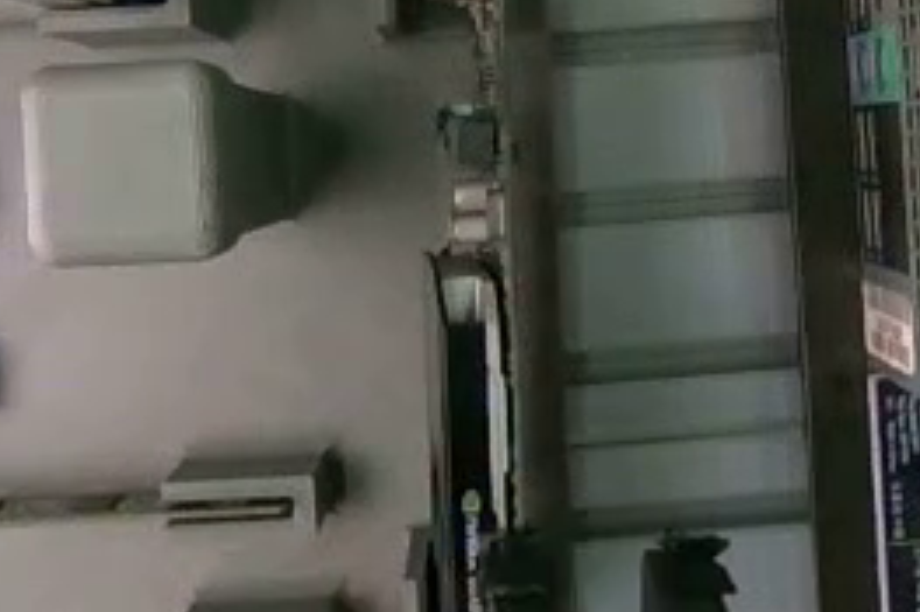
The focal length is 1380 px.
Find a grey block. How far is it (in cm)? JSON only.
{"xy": [162, 162], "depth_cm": 19.6}
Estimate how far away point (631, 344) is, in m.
0.34
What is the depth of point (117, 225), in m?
0.20
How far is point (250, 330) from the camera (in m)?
0.34
